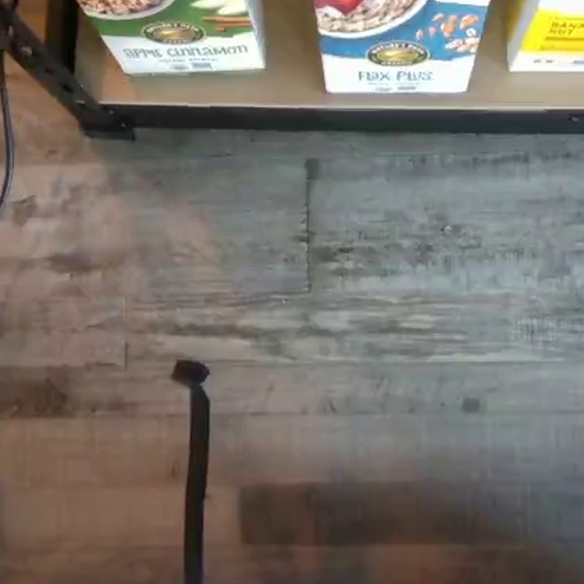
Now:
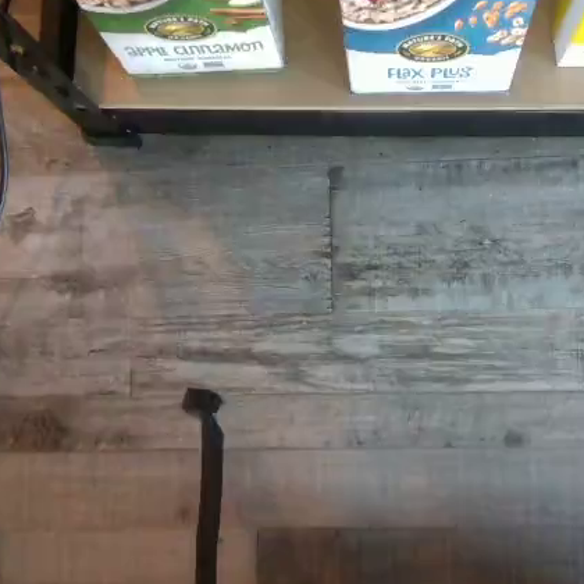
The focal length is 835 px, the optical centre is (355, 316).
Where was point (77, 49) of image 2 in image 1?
[77, 49]
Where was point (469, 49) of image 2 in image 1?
[429, 55]
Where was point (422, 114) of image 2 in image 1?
[389, 112]
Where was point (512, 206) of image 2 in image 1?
[470, 196]
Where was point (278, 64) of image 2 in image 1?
[260, 66]
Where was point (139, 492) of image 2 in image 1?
[133, 454]
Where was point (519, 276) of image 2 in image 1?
[476, 258]
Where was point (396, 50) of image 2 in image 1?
[366, 56]
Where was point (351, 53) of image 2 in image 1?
[325, 57]
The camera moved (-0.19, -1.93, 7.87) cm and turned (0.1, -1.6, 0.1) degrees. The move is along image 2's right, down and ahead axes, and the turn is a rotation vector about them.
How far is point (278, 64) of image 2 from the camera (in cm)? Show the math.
In image 1: (260, 66)
Lens distortion: small
Corrected for the turn = (260, 66) rotated by (-0.1, 1.6, -0.1) degrees = (283, 68)
Disparity in x = 283 − 278 = 5 px, too small to triangulate
Depth by eye ≈ 66.2 cm
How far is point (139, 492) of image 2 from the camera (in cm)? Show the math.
In image 1: (133, 454)
Lens distortion: small
Corrected for the turn = (133, 454) rotated by (-0.1, 1.6, -0.1) degrees = (158, 455)
Disparity in y = 455 − 492 = -37 px
Pixels from centre = 455 − 316 = 139 px
Depth = (focal length × move down − pixels from centre × move ahead) ÷ disparity = (835 × (-1.93) − 139 × 7.87) ÷ (-37) = (-1611.55 − 1093.93) ÷ (-37) = -2705.48 ÷ (-37) = 73.1 cm
